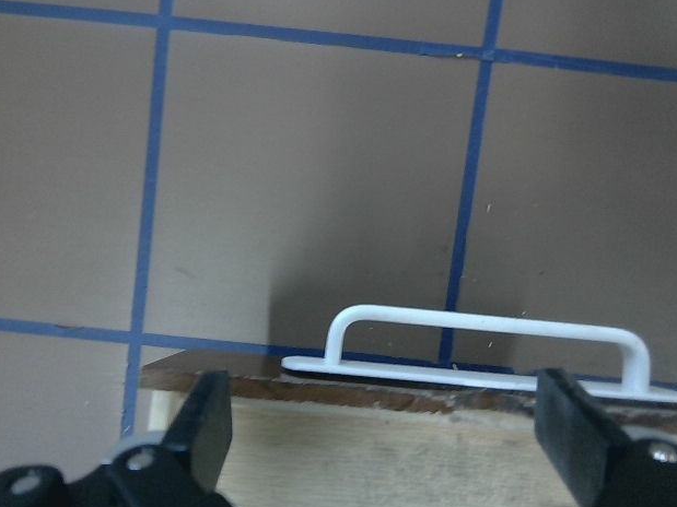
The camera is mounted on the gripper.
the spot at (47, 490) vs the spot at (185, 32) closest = spot at (47, 490)
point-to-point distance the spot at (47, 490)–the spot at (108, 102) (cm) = 35.5
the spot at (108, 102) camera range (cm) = 38.7
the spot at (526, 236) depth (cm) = 38.9
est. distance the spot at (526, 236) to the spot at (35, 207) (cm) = 37.6
